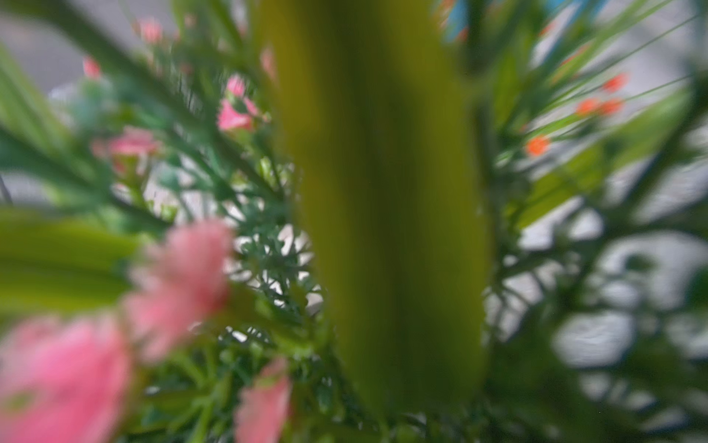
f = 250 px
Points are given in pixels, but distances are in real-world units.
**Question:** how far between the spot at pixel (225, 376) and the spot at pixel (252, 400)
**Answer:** It comes to 1.5 centimetres.

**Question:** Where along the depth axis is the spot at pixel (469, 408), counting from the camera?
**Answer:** Maybe 7.3 centimetres.

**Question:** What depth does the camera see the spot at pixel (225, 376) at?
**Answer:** Somewhere near 8.1 centimetres.

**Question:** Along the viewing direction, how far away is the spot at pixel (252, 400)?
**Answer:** Depth: 7.3 centimetres.

